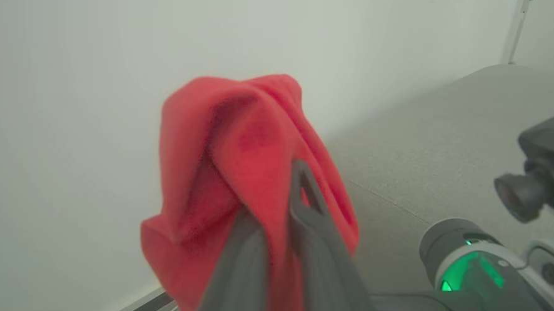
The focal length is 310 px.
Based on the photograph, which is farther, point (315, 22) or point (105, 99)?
point (315, 22)

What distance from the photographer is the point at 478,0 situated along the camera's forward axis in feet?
3.374

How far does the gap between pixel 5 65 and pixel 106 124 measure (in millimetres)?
145

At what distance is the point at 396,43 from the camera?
843mm

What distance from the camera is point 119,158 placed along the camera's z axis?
1.690 feet

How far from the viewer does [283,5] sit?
0.567 metres

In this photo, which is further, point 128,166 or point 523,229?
point 128,166

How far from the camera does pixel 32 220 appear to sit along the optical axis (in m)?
0.472

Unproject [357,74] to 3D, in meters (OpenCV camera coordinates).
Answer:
(0.218, -0.219, 0.803)

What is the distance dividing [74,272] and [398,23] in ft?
3.062

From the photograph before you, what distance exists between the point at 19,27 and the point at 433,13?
3.304 ft

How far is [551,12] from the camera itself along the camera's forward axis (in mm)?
1205

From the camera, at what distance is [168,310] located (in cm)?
72.5

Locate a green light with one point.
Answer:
[460,272]

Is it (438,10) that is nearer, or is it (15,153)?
(15,153)

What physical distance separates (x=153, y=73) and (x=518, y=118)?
77.1 cm

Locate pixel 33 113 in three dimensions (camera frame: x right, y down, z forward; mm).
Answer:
(-327, -56, 407)

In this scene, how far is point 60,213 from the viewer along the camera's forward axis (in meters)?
0.495
